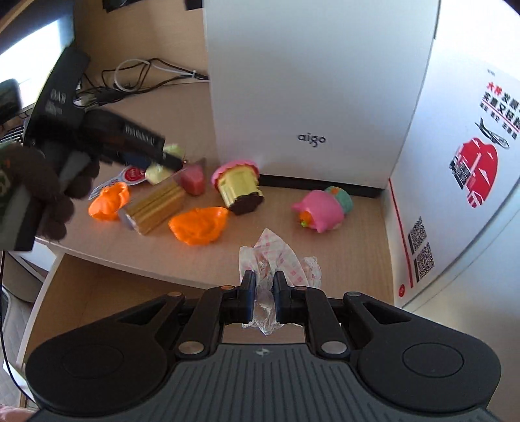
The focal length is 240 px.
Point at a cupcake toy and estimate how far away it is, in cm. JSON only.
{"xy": [239, 187], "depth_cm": 24.8}
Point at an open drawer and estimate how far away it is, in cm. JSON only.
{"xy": [97, 289], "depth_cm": 32.5}
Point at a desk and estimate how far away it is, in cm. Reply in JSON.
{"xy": [357, 227], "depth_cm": 26.2}
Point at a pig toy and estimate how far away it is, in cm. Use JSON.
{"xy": [320, 211], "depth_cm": 24.0}
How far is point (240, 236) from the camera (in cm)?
25.7
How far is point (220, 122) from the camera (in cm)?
25.3
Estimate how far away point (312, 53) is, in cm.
18.4
